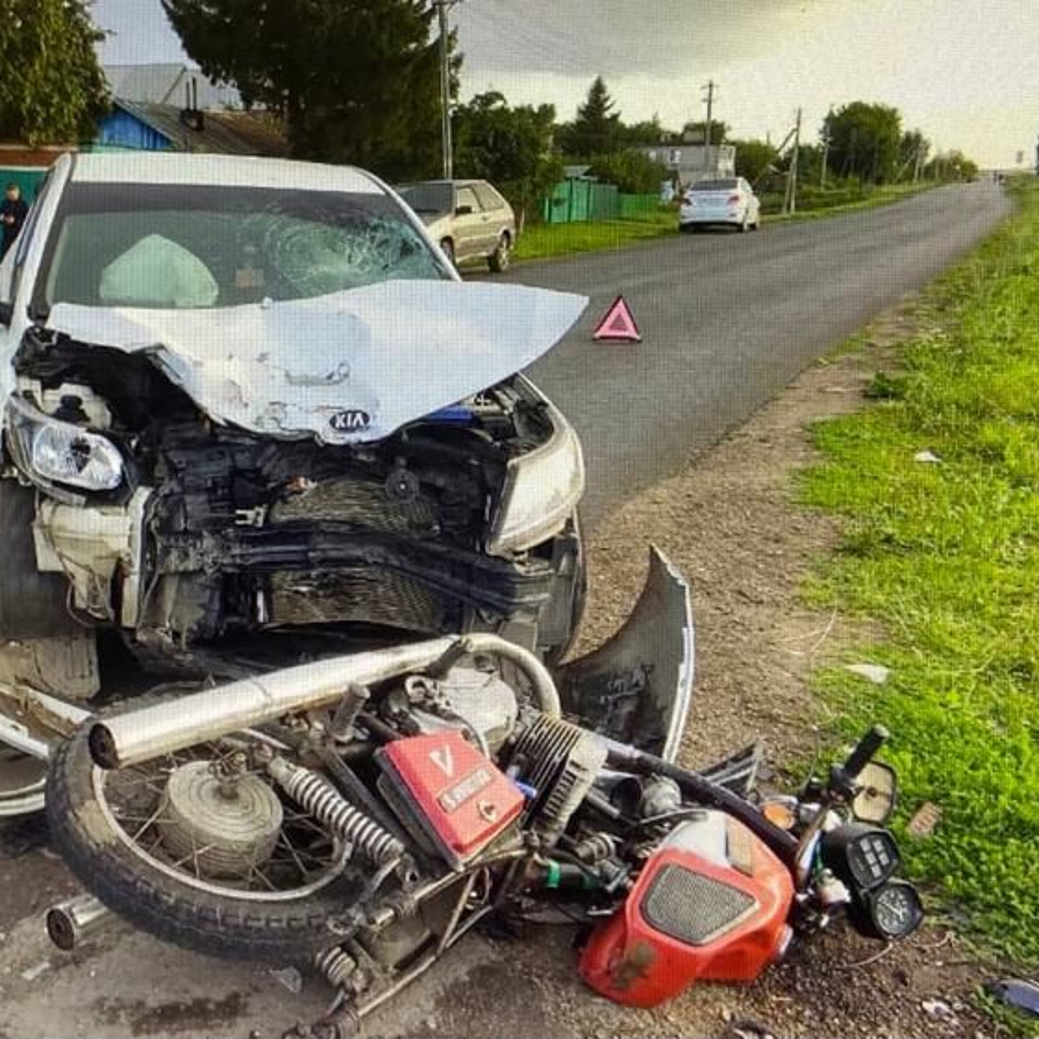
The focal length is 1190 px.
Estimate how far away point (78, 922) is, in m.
2.52
